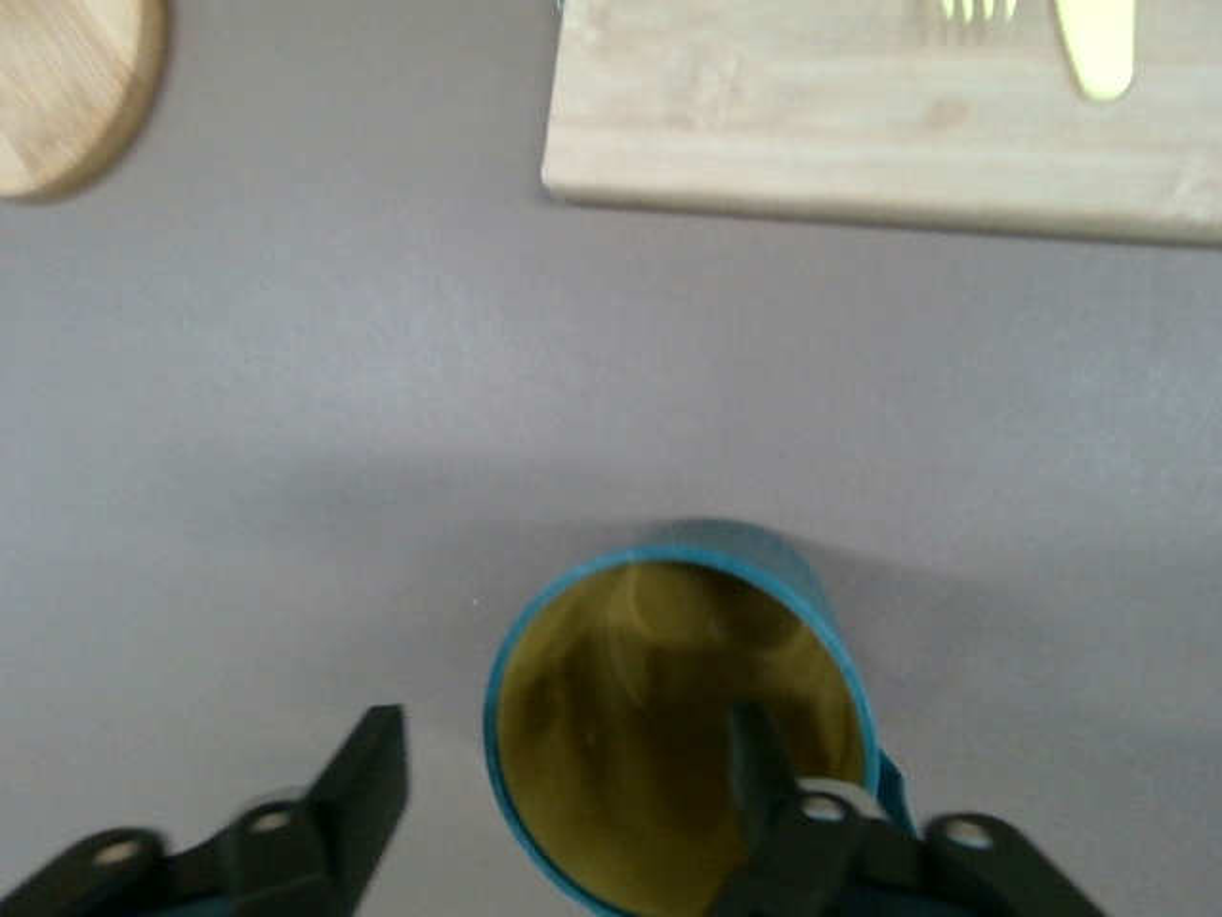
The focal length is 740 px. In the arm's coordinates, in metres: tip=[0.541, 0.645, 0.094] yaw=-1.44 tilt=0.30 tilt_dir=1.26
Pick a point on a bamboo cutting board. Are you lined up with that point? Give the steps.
Bamboo cutting board: pixel (821, 109)
Where the gripper would land: (643, 650)
Error right in the image ≈ 0.058 m
Error up in the image ≈ 0.165 m
Image right, in the arm's axes = (cos(yaw), sin(yaw)) = (cos(-1.44), sin(-1.44)) = (0.130, -0.991)
Image up, in the arm's axes = (-sin(yaw), cos(yaw)) = (0.991, 0.130)
Move = error right · image right + error up · image up = 0.058 · (0.130, -0.991) + 0.165 · (0.991, 0.130) = (0.171, -0.036) m
New position = tip + move = (0.541, 0.645) + (0.171, -0.036) = (0.712, 0.609) m
Length of the move = √(0.171² + (-0.036)²) = 0.175 m
Lined up (within 0.02 m)? 0.175 ≥ 0.02, so no
